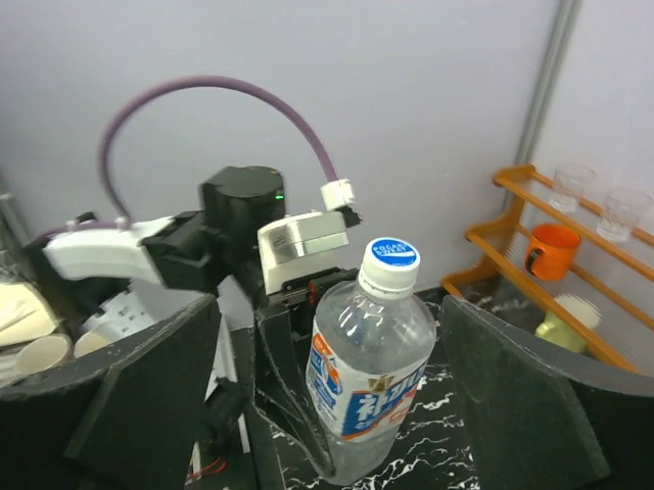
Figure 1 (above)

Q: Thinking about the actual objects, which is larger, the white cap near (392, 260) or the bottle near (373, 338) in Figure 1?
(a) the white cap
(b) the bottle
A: (b) the bottle
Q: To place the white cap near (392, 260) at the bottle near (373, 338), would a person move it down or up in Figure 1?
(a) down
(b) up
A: (a) down
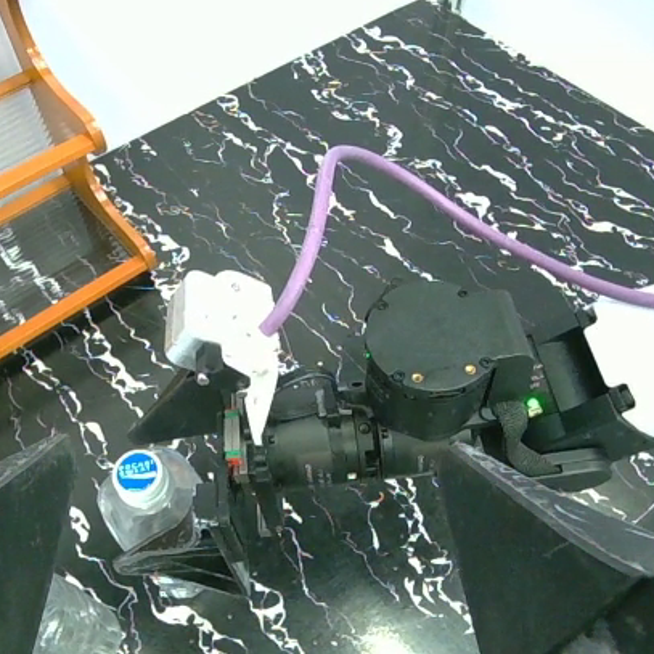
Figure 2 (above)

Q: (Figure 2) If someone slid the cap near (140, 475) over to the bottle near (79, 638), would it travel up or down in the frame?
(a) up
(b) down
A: (b) down
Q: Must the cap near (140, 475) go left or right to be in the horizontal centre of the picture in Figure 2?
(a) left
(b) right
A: (b) right
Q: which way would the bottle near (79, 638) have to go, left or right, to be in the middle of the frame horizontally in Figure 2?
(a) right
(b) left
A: (a) right
